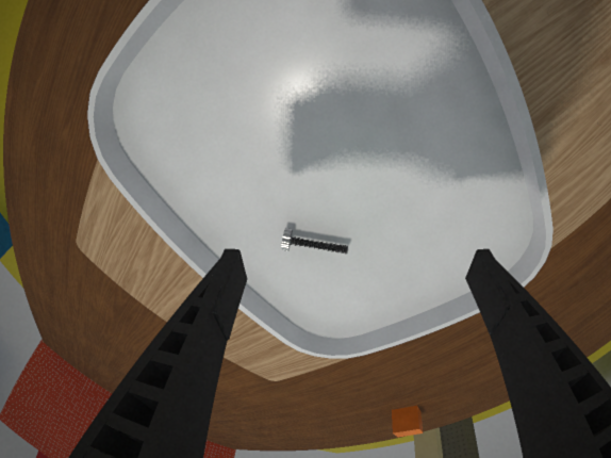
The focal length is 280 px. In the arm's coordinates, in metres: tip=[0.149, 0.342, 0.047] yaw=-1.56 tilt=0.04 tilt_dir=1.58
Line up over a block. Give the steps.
Block: at (407, 421)
Spot straight below the gripper: (357, 179)
Offset right in the image ≈ 0.106 m
Offset up in the image ≈ -0.390 m
Image right, in the arm's axes = (cos(yaw), sin(yaw)) = (cos(-1.56), sin(-1.56)) = (0.011, -1.000)
Image up, in the arm's axes = (-sin(yaw), cos(yaw)) = (1.000, 0.011)
Move = offset right × image right + offset up × image up = 0.106 × (0.011, -1.000) + (-0.390) × (1.000, 0.011) = (-0.389, -0.110) m
New position = tip + move = (0.149, 0.342) + (-0.389, -0.110) = (-0.240, 0.232) m
Length of the move = √((-0.389)² + (-0.110)²) = 0.404 m
Lined up to begin with (within 0.02 m)? 0.404 ≥ 0.02, so no
